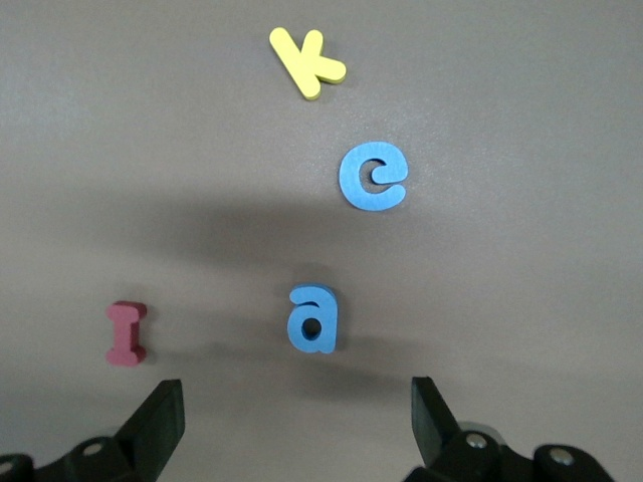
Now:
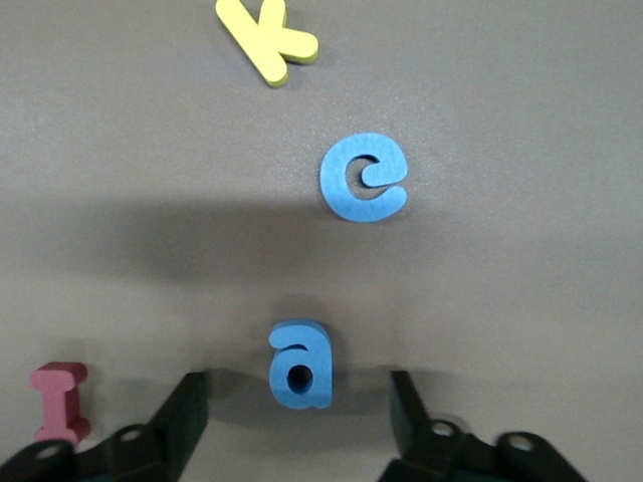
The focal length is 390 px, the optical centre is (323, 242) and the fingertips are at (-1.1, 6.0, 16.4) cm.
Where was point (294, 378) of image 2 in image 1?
[307, 328]
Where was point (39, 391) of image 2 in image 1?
[112, 320]
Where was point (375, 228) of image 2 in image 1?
[379, 216]
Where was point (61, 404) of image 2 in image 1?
[128, 332]
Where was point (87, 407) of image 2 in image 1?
[144, 338]
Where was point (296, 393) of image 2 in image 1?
[308, 339]
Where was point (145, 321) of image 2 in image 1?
[193, 276]
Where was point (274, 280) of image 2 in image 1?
[297, 251]
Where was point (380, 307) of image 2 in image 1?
[378, 279]
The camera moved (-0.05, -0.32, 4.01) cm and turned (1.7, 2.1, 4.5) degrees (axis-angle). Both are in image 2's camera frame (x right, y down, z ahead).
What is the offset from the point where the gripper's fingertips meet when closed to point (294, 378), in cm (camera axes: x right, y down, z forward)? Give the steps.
Same point in image 1: (307, 328)
Lens distortion: small
With the camera's turn undone = (307, 328) rotated by (-1.7, -2.1, -4.5) degrees = (300, 342)
Disparity in y = 342 - 378 = -36 px
Pixels from centre = 342 - 242 = 100 px
Depth = (focal length * move down - pixels from centre * move ahead) / disparity = (390 * (-0.32) - 100 * 4.01) / (-36) = (-124.8 - 401) / (-36) = -525.8 / (-36) = 14.6 cm
Right of the camera = (x - centre x) * depth / focal length = (294 - 323) * 14.6 / 390 = -1.1 cm
Down from the camera = (y - centre y) * depth / focal length = (378 - 242) * 14.6 / 390 = 5.1 cm
Offset = (right, down, depth) - fingertips = (-1.1, 5.1, 14.6) - (-1.1, 6.0, 16.4) = (0.0, -0.9, -1.8) cm
Between the fingers? maybe
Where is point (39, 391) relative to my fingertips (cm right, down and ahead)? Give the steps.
Same point in image 1: (112, 320)
Lens distortion: small
With the camera's turn undone = (112, 320) rotated by (-1.7, -2.1, -4.5) degrees = (99, 351)
Disparity in x = 99 - 39 = 60 px
Pixels from centre = 99 - 323 = -224 px
Depth = (focal length * move right - pixels from centre * move ahead) / disparity = (390 * (-0.05) - (-224) * 4.01) / 60 = (-19.5 - (-898.24)) / 60 = 878.74 / 60 = 14.6 cm
Right of the camera: about -10.8 cm
Down from the camera: about 5.6 cm
Offset = (right, down, depth) - fingertips = (-10.8, 5.6, 14.6) - (-1.1, 6.0, 16.4) = (-9.7, -0.4, -1.8) cm
Between the fingers? no
